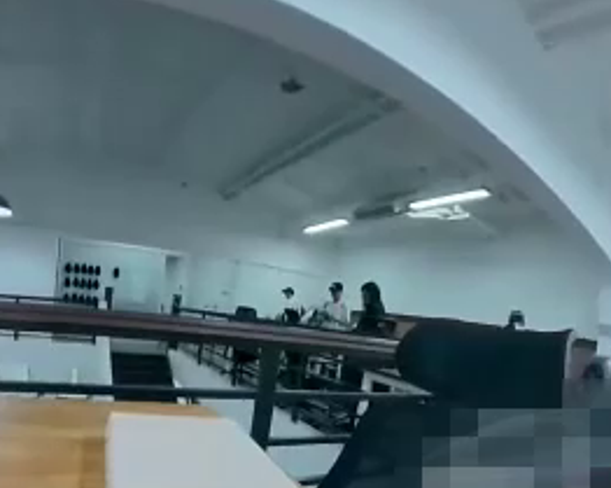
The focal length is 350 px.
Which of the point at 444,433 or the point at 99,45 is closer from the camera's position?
the point at 444,433

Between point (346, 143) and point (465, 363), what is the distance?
415.7 cm

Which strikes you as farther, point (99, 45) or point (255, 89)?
point (255, 89)

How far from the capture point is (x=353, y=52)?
1475 mm

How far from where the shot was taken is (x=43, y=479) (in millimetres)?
312

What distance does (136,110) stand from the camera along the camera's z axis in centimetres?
391.0

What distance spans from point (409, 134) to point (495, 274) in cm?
203.4

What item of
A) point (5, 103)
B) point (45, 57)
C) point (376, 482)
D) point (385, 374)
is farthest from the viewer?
point (5, 103)

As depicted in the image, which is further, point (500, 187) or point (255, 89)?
point (500, 187)

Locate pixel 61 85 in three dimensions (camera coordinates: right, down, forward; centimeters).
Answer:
(-237.3, -187.6, 324.5)

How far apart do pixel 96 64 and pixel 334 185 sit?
3.538 m

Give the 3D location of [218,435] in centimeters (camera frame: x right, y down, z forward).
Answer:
(-13.4, 31.2, 51.1)

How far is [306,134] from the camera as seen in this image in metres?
4.509

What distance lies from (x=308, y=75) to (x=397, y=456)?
11.569 ft

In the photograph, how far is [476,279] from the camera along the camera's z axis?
187.70 inches

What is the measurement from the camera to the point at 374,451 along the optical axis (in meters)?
0.685

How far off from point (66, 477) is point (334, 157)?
15.789 feet

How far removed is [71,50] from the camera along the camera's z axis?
2835 millimetres

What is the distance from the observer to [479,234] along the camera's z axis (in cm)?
495.1

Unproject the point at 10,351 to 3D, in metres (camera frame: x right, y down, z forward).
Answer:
(-4.451, 1.374, 3.980)

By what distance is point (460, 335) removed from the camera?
654mm

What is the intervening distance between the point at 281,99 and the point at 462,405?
3.790 m

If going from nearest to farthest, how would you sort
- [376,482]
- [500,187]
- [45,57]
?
[376,482]
[45,57]
[500,187]
